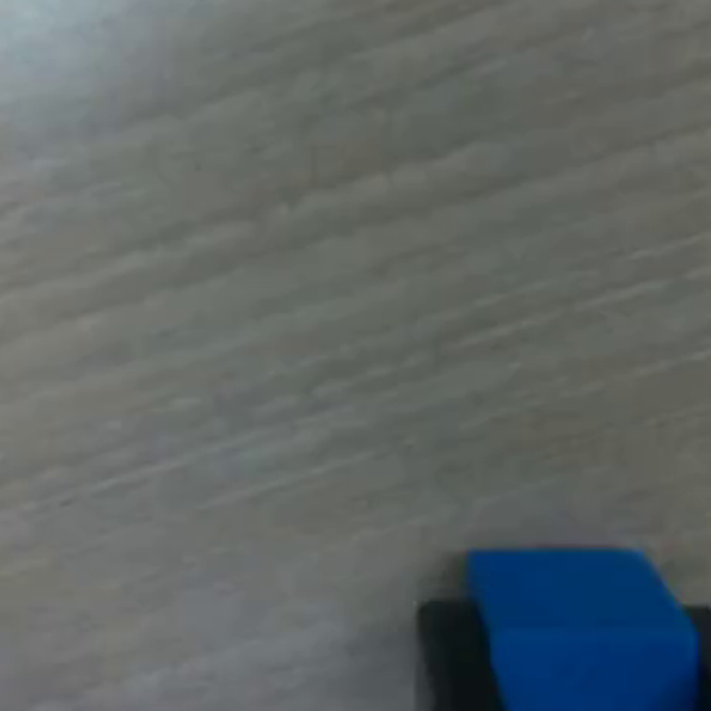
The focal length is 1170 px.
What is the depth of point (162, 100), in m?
0.163
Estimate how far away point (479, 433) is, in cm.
16.6
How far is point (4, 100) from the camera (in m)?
0.165
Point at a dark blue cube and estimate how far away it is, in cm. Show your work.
Location: (594, 646)
Opposite edges: (487, 637), (696, 637)
Apparent span = 696 - 487 = 209 px
True span ~ 2.5 cm
Depth = focal length * true span / apparent span = 1170 * 2.5 / 209 = 14.0 cm
